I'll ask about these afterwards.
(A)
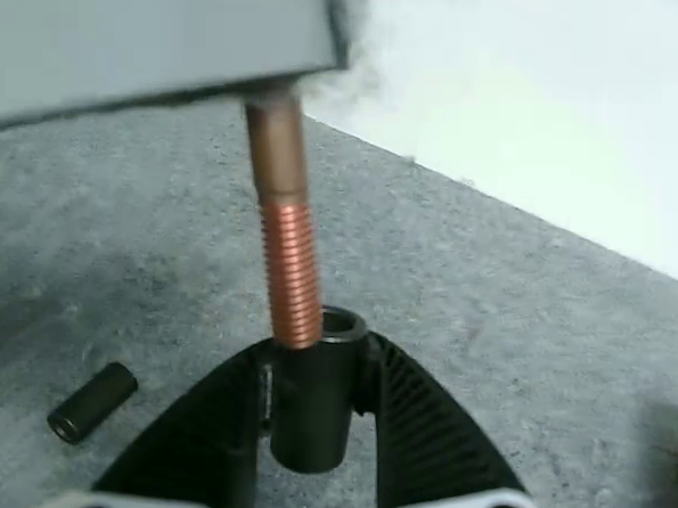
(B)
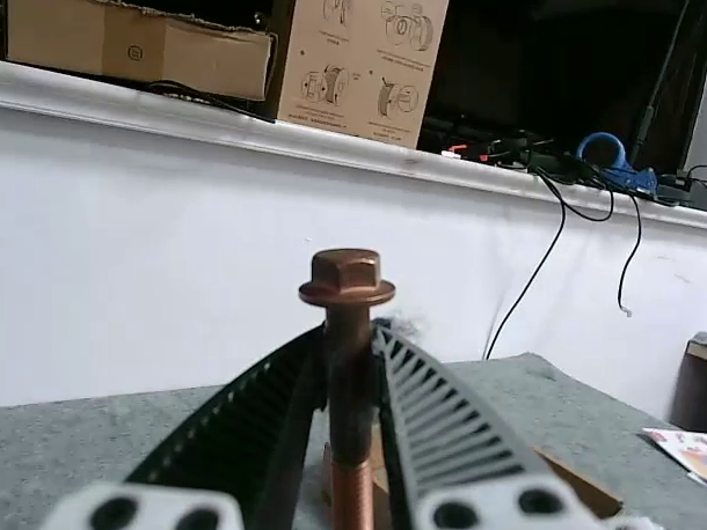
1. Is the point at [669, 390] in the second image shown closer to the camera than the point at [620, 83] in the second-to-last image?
No
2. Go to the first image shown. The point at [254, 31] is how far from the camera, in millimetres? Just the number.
78
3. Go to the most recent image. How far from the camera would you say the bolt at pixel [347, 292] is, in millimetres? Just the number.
118
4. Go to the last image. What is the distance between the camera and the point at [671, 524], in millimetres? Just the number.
440
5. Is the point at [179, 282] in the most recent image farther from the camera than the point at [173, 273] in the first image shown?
Yes
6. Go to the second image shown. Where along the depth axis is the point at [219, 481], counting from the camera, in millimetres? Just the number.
85
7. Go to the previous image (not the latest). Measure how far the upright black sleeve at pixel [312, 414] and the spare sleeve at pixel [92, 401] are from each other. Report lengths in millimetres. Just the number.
146
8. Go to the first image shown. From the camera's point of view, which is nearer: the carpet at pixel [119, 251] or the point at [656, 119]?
carpet at pixel [119, 251]
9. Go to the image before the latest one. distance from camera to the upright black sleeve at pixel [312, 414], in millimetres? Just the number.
118
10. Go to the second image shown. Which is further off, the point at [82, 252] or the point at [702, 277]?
point at [702, 277]
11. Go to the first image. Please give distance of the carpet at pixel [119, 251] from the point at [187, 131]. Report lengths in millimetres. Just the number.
191
